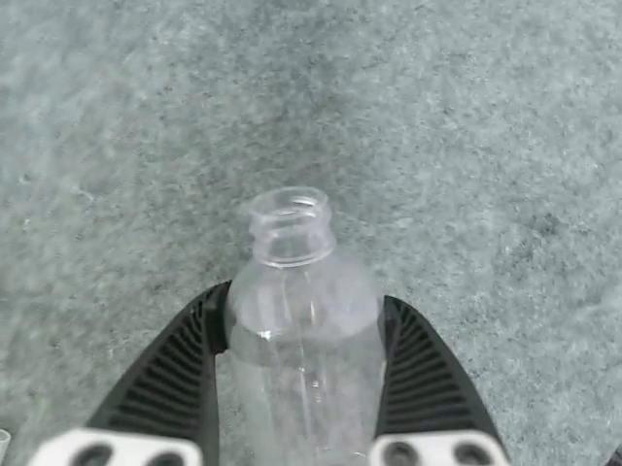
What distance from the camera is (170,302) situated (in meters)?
0.207

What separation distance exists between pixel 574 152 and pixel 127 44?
244 millimetres

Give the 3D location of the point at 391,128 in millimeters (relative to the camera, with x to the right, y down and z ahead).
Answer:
(38, -56, 232)

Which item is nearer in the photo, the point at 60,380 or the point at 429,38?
the point at 60,380

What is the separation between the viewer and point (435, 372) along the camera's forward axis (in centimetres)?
9.8

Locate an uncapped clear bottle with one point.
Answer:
(303,321)

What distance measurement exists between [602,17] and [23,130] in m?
0.322

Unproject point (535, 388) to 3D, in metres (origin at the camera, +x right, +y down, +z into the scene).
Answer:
(0.107, 0.077, 0.218)

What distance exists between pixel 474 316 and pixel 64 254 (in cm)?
20.0

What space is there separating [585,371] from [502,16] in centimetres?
19.7

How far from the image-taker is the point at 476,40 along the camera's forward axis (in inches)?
9.65

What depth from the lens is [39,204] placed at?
0.208 m

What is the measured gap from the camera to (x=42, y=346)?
19.8 cm

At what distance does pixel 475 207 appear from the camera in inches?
9.05

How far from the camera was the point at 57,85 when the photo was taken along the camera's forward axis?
218 mm

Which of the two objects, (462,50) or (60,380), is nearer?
(60,380)

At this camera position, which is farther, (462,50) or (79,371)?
(462,50)

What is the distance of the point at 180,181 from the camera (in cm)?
21.6
